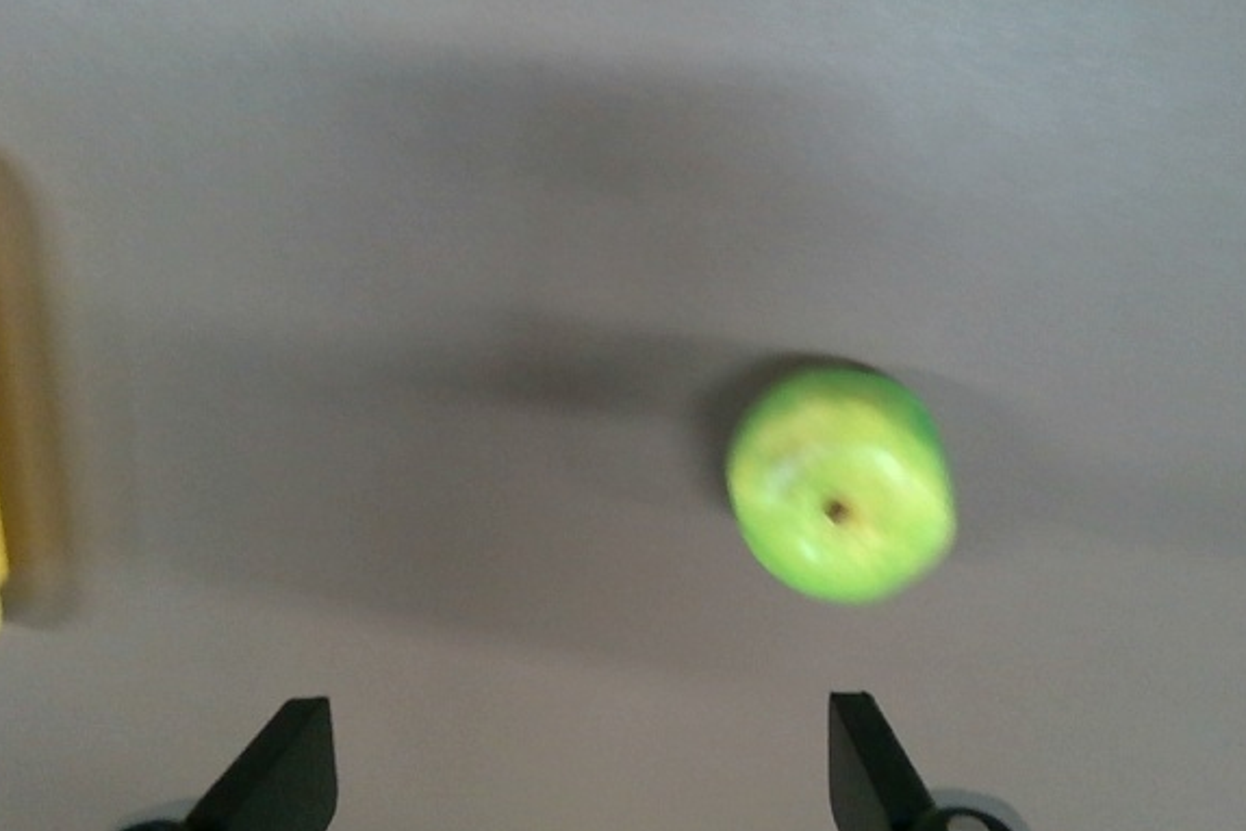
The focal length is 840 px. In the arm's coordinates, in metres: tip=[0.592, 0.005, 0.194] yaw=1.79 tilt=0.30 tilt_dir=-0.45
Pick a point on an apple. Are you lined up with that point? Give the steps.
Apple: at (841, 497)
Where the gripper would land: (692, 391)
Gap right in the image ≈ 0.057 m
Gap up in the image ≈ -0.015 m
Image right, in the arm's axes = (cos(yaw), sin(yaw)) = (cos(1.79), sin(1.79)) = (-0.217, 0.976)
Image up, in the arm's axes = (-sin(yaw), cos(yaw)) = (-0.976, -0.217)
Move = gap right * image right + gap up * image up = 0.057 * (-0.217, 0.976) + (-0.015) * (-0.976, -0.217) = (0.002, 0.059) m
Target = tip + move = (0.592, 0.005) + (0.002, 0.059) = (0.594, 0.064) m
Distance to move = sqrt(0.002^2 + 0.059^2) = 0.059 m
Lined up (within 0.02 m)? 0.059 >= 0.02, so no
